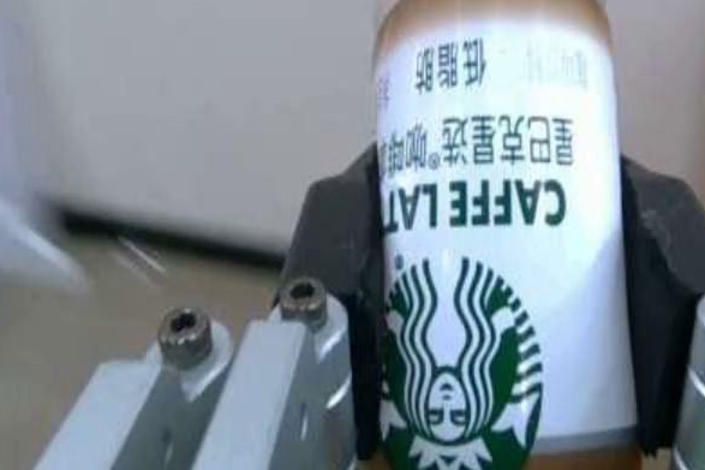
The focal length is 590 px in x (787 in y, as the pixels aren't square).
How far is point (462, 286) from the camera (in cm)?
10.2
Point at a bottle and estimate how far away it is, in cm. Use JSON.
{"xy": [508, 456], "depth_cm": 9.8}
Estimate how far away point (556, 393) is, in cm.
9.9
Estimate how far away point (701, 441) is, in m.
0.089
